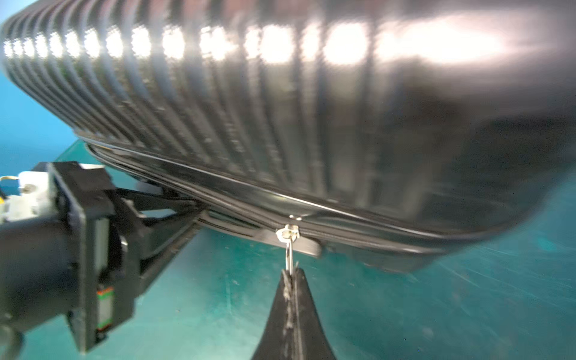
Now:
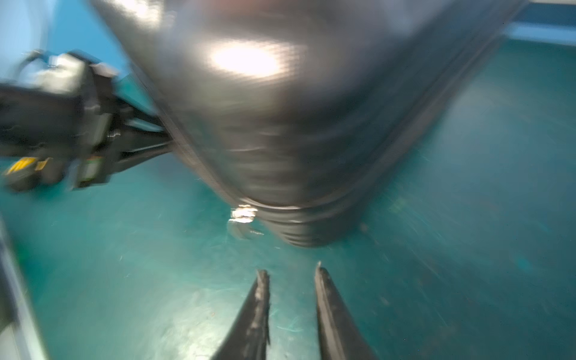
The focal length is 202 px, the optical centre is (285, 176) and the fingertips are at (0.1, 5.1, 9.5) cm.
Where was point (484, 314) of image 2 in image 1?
[534, 313]
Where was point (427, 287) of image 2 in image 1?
[466, 300]
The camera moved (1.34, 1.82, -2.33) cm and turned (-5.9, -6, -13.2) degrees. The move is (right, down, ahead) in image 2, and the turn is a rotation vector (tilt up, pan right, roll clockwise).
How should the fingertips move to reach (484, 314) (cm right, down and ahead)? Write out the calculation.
Match in image 1: (534, 313)
Lens distortion: small
With the camera's turn undone = (534, 313) rotated by (5.9, 6, 13.2) degrees = (530, 357)
Disparity in x = 530 - 484 = 46 px
Pixels from centre = 530 - 285 = 245 px
Depth = (focal length * move right - pixels from centre * move ahead) / disparity = (202 * 1.34 - 245 * (-2.33)) / 46 = (270.68 - (-570.85)) / 46 = 841.53 / 46 = 18.3 cm
Right of the camera: about 18.1 cm
Down from the camera: about 11.7 cm
From the fingertips = (right, down, depth) - fingertips = (18.1, 11.7, 18.3) - (0.1, 5.1, 9.5) = (18.0, 6.6, 8.8) cm
Between the fingers? no
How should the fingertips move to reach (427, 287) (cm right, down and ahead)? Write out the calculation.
Match in image 1: (466, 300)
Lens distortion: small
With the camera's turn undone = (466, 300) rotated by (5.9, 6, 13.2) degrees = (460, 324)
Disparity in y = 324 - 287 = 37 px
Pixels from centre = 324 - 176 = 148 px
Depth = (focal length * move down - pixels from centre * move ahead) / disparity = (202 * 1.82 - 148 * (-2.33)) / 37 = (367.64 - (-344.84)) / 37 = 712.48 / 37 = 19.3 cm
Right of the camera: about 13.7 cm
Down from the camera: about 10.0 cm
From the fingertips = (right, down, depth) - fingertips = (13.7, 10.0, 19.3) - (0.1, 5.1, 9.5) = (13.6, 4.9, 9.8) cm
Between the fingers? no
